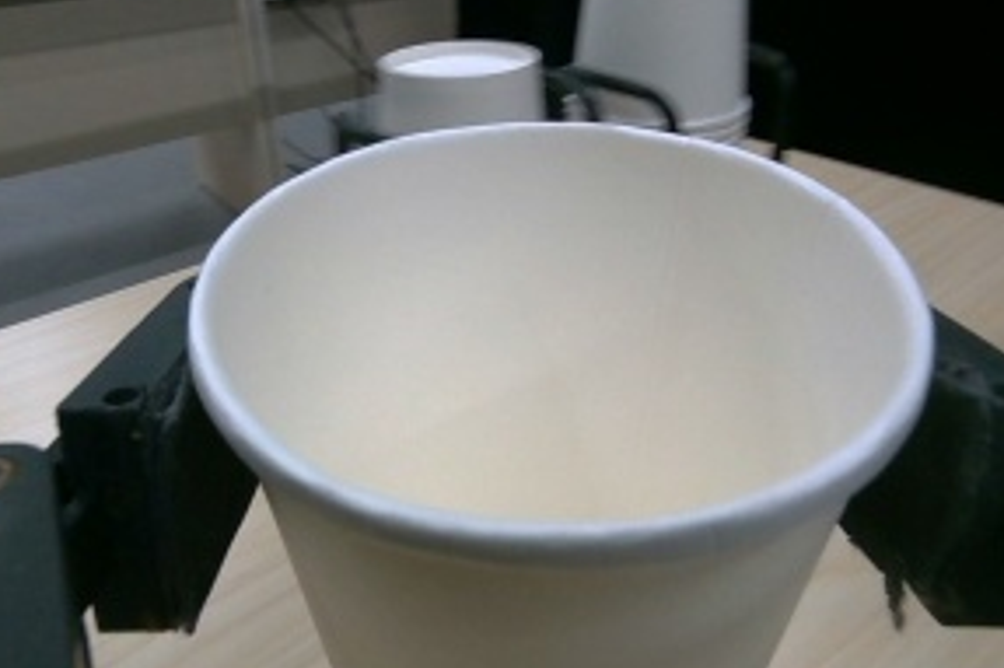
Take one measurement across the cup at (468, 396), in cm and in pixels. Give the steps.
True size ≈ 5.6 cm
Opposite edges: (204, 396), (921, 396)
Size in pixels = 921 − 204 = 717 px
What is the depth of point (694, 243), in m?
0.091
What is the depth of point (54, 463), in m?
0.068
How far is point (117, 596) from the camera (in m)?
0.072
